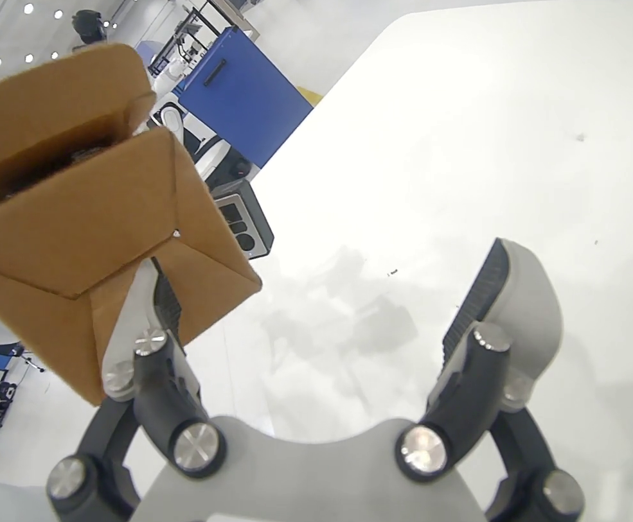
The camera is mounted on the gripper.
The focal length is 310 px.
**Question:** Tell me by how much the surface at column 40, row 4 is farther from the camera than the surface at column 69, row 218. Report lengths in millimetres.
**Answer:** 4216 mm

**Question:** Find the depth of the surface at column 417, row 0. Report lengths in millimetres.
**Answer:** 2052 mm

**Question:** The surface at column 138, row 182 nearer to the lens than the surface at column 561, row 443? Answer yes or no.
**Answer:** yes

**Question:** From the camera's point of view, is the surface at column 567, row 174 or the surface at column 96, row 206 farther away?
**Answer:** the surface at column 567, row 174

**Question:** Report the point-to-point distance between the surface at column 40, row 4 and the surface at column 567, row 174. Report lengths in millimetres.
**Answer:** 7591 mm

